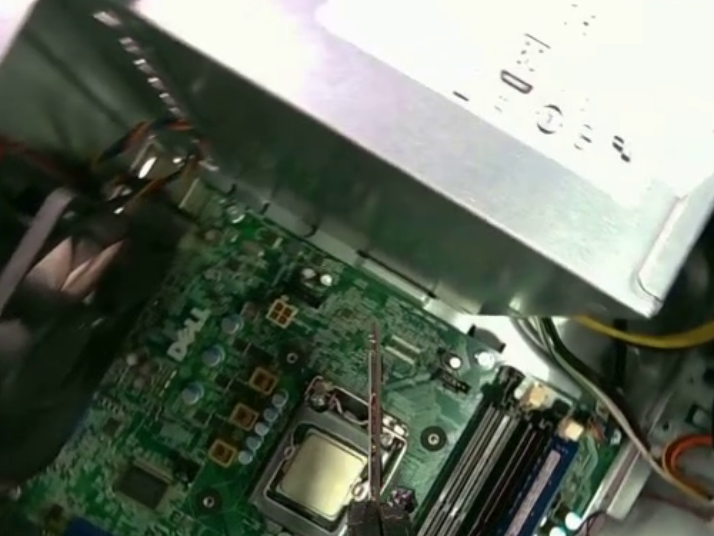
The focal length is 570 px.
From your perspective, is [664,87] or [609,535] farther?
[609,535]

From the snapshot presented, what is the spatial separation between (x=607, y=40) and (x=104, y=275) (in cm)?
15.5

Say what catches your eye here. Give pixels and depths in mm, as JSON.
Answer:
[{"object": "processor socket", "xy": [314, 472], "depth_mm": 248}]

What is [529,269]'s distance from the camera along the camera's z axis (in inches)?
5.52

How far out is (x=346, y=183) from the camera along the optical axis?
15.9 centimetres

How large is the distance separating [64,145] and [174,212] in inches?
2.44

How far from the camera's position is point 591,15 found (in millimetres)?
128

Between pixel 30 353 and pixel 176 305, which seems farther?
pixel 176 305

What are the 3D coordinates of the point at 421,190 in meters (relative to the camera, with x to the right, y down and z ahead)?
(0.014, -0.017, 0.128)

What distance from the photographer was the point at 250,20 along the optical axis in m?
0.122

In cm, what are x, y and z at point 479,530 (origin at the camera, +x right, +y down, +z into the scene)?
(5.6, 12.0, 25.2)

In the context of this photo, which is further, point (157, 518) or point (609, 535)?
point (609, 535)

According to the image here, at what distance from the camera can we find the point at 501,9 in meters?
0.126

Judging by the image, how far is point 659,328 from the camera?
0.928 ft

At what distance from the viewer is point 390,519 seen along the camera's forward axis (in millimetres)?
132

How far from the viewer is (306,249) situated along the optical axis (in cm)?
26.3

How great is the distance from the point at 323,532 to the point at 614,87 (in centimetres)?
21.1

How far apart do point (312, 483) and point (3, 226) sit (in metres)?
0.177
